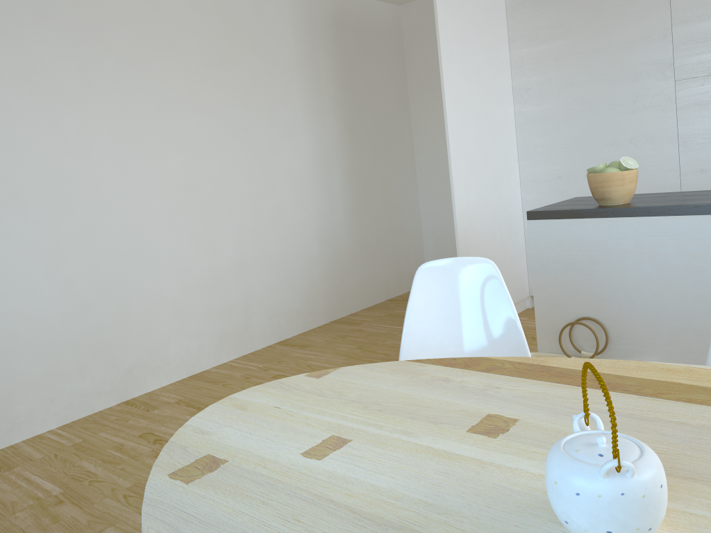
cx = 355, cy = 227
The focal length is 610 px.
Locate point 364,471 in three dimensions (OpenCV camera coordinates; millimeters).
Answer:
(16, 404, 1018)

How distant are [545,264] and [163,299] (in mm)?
2360

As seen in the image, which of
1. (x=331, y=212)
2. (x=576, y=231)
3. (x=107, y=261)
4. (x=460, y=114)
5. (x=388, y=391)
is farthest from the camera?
(x=331, y=212)

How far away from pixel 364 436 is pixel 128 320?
2885 millimetres

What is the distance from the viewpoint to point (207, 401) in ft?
11.5

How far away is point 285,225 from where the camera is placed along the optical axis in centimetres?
466

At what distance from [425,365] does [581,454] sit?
2.44ft

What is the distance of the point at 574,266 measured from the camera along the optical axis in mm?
2637

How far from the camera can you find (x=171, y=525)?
92cm

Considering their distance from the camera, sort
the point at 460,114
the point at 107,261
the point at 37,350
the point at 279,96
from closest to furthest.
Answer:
the point at 37,350 < the point at 107,261 < the point at 460,114 < the point at 279,96

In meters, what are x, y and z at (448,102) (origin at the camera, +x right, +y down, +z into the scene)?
(0.59, -0.80, 3.91)

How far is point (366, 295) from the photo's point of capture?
537cm

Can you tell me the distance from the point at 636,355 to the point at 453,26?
7.85 feet

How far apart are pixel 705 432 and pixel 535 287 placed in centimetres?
176

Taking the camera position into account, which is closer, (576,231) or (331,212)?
(576,231)

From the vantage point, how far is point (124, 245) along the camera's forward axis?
12.0ft

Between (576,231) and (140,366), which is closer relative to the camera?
(576,231)

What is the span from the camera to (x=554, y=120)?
4.43m

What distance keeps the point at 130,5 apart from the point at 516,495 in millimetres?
3685

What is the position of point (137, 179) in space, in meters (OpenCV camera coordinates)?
(-1.33, -0.29, 3.74)

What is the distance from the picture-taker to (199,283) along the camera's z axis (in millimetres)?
4066

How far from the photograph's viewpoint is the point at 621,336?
2552 mm

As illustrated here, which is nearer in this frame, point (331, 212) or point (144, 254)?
point (144, 254)
